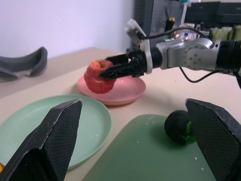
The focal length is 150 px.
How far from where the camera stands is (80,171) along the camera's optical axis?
0.212 meters

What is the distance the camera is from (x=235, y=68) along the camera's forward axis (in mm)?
275

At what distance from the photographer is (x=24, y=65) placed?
516 millimetres

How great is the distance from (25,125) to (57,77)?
24.3cm

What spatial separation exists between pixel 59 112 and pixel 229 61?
315 millimetres

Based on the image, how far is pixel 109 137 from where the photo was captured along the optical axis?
0.893 ft

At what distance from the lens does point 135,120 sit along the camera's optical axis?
315 mm

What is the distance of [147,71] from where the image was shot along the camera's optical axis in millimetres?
331

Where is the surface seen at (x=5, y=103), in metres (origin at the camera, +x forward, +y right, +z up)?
(0.347, -0.269, -0.029)

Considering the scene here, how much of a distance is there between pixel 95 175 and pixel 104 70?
0.206 meters

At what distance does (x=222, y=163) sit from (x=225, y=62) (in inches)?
10.79

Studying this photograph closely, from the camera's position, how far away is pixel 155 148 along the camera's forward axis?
25.2cm

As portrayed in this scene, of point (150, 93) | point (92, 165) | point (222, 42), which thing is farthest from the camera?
point (150, 93)

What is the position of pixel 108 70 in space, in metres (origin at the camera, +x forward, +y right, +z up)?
(0.327, -0.027, 0.045)

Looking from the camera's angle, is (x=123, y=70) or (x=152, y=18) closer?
(x=123, y=70)

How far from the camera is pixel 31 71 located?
482 mm

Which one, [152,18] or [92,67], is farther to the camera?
[152,18]
